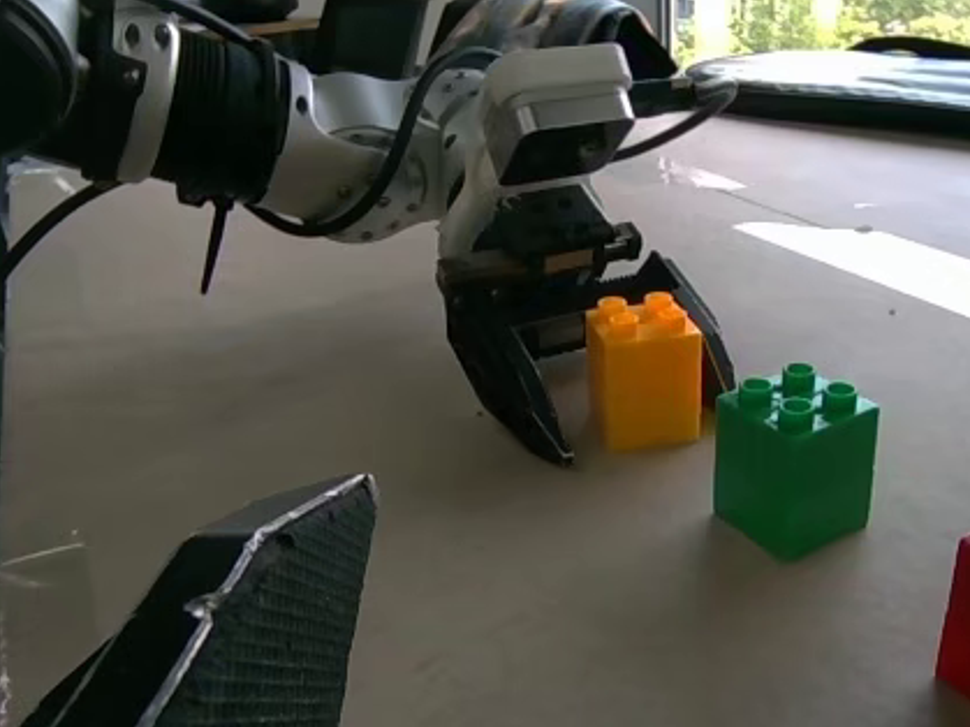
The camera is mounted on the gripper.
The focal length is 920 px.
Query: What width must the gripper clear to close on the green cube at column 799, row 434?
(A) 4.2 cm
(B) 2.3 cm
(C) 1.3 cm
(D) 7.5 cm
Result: A
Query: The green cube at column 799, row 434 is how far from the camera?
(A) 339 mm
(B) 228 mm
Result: B
